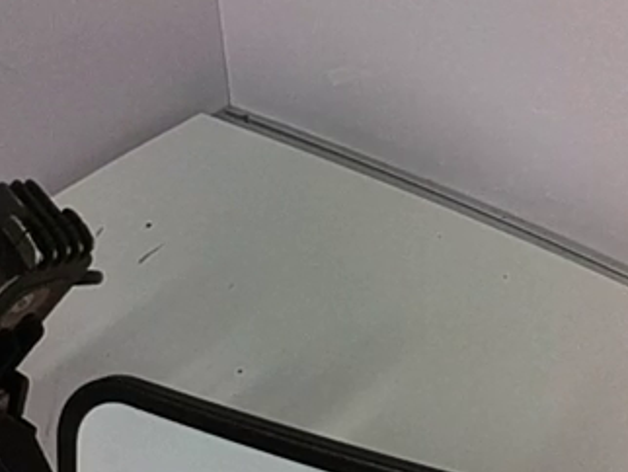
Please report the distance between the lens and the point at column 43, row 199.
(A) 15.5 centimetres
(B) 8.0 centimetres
A
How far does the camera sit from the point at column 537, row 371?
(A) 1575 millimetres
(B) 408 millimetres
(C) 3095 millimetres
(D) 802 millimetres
B
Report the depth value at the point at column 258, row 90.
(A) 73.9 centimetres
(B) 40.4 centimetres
A
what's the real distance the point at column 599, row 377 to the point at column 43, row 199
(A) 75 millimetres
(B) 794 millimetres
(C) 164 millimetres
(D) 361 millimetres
D
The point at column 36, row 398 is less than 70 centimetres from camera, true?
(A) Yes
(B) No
A
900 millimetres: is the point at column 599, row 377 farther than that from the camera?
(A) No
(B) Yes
A
